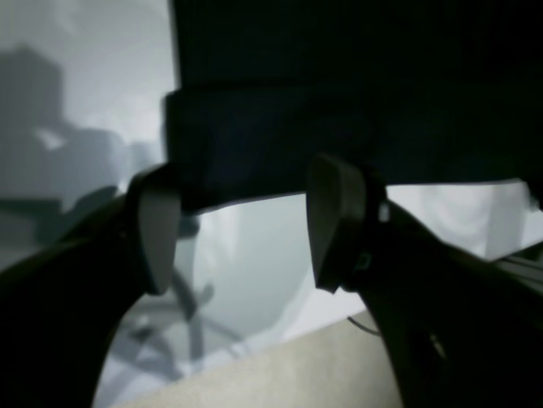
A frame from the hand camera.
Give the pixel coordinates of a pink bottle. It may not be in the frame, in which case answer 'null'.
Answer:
null
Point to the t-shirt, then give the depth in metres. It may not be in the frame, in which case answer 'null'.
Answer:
363,85, 0.27 metres
